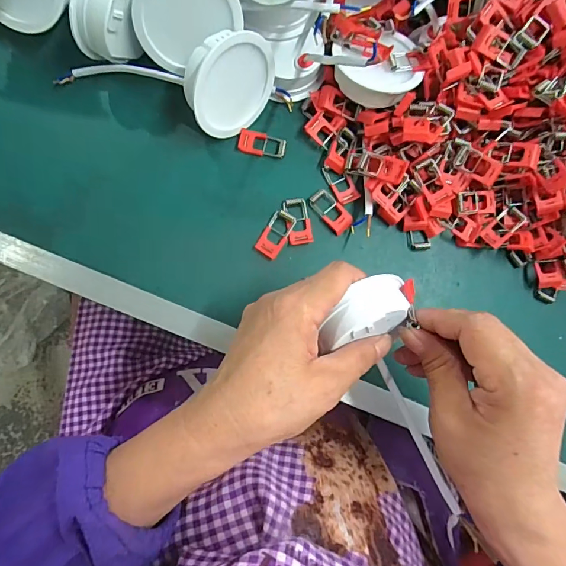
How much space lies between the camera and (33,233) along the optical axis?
11.49 inches

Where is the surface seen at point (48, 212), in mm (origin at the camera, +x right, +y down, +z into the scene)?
(-173, -52, 298)

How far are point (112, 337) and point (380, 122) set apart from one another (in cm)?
34.0

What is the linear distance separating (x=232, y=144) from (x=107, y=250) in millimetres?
126

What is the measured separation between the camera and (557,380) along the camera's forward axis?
19.6 centimetres

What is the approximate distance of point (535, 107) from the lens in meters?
0.290

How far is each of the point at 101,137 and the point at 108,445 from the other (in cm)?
22.1

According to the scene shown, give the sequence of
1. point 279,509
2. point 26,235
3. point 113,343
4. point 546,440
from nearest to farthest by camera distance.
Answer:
1. point 546,440
2. point 279,509
3. point 26,235
4. point 113,343

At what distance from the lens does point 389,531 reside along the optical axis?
289 millimetres

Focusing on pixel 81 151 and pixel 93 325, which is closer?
pixel 81 151

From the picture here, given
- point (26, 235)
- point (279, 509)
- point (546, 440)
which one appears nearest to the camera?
point (546, 440)

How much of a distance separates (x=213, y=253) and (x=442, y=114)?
0.201m

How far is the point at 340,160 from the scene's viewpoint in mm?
318

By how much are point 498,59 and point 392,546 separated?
1.179ft

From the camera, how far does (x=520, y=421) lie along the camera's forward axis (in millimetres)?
189

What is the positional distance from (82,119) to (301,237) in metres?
0.189

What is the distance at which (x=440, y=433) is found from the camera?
8.57 inches

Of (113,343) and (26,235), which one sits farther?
(113,343)

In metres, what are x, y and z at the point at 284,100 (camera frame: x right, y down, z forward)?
(0.001, -0.147, 0.324)

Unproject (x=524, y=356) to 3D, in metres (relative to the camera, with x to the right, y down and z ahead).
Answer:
(0.120, 0.037, 0.201)

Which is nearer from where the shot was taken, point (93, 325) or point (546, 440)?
point (546, 440)

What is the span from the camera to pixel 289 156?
0.323 metres

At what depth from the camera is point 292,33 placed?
1.013 ft
